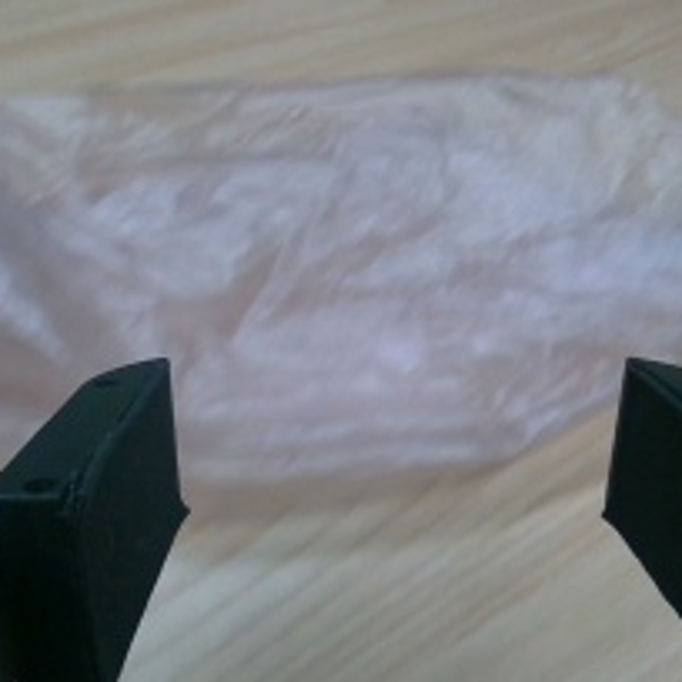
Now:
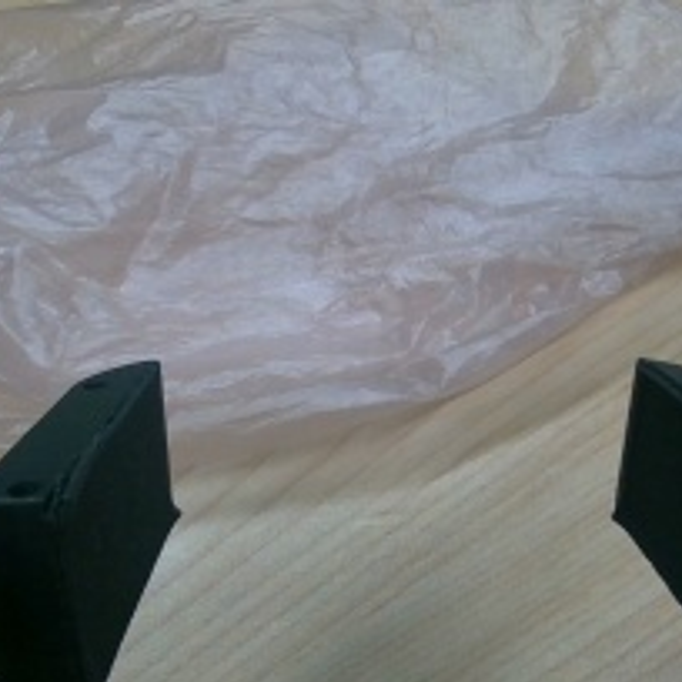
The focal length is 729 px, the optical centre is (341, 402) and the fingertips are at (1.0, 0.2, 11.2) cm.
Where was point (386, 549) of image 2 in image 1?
[468, 584]
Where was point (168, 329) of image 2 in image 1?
[276, 381]
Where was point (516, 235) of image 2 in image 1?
[580, 318]
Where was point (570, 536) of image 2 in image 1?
[626, 580]
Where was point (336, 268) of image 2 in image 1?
[423, 336]
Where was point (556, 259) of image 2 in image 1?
[616, 341]
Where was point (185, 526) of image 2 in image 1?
[290, 557]
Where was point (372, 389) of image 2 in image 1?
[456, 444]
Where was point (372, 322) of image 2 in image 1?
[455, 386]
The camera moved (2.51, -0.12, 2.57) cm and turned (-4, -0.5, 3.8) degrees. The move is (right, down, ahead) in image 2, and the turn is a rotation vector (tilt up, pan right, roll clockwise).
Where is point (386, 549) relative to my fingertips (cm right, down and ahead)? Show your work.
In image 1: (468, 584)
Lens distortion: small
Without the rotation = (468, 584) rotated by (4, 0.5, -3.8) degrees = (483, 522)
Disparity in x = 483 - 386 = 97 px
Pixels from centre = 483 - 341 = 142 px
Depth = (focal length × move right - pixels from centre × move ahead) / disparity = (729 × 2.51 - 142 × 2.57) / 97 = (1829.79 - 364.94) / 97 = 1464.85 / 97 = 15.1 cm
Right of the camera = (x - centre x) × depth / focal length = (386 - 341) × 15.1 / 729 = 0.9 cm
Down from the camera = (y - centre y) × depth / focal length = (549 - 402) × 15.1 / 729 = 3.0 cm
Offset = (right, down, depth) - fingertips = (0.9, 3.0, 15.1) - (1.0, 0.2, 11.2) = (-0.1, 2.8, 3.9) cm
Between the fingers? no
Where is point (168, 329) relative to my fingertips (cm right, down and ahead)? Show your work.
In image 1: (276, 381)
Lens distortion: small
Without the rotation = (276, 381) rotated by (4, 0.5, -3.8) degrees = (279, 334)
Disparity in x = 279 - 168 = 111 px
Pixels from centre = 279 - 341 = -62 px
Depth = (focal length × move right - pixels from centre × move ahead) / disparity = (729 × 2.51 - (-62) × 2.57) / 111 = (1829.79 - (-159.34)) / 111 = 1989.13 / 111 = 17.9 cm
Right of the camera = (x - centre x) × depth / focal length = (168 - 341) × 17.9 / 729 = -4.2 cm
Down from the camera = (y - centre y) × depth / focal length = (329 - 402) × 17.9 / 729 = -1.8 cm
Offset = (right, down, depth) - fingertips = (-4.2, -1.8, 17.9) - (1.0, 0.2, 11.2) = (-5.2, -2.0, 6.7) cm
Between the fingers? no
